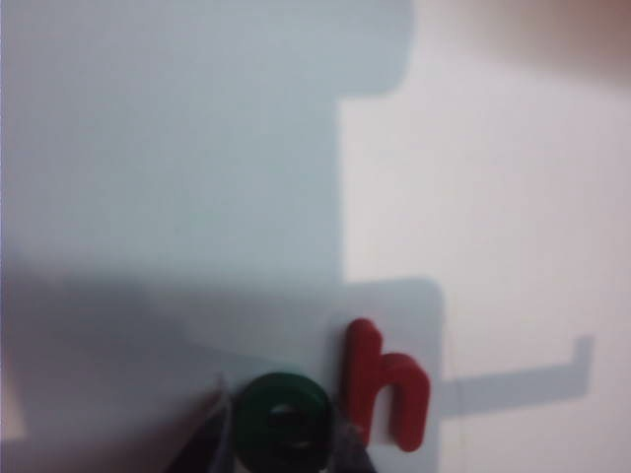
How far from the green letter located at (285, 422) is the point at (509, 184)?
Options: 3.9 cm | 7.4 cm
7.4 cm
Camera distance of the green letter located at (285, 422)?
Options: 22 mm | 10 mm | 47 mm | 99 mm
99 mm
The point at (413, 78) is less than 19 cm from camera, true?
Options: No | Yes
Yes
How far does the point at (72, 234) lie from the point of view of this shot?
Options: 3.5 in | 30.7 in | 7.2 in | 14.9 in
3.5 in
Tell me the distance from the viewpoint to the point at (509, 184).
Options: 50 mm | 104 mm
104 mm
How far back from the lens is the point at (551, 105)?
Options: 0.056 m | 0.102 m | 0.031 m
0.102 m
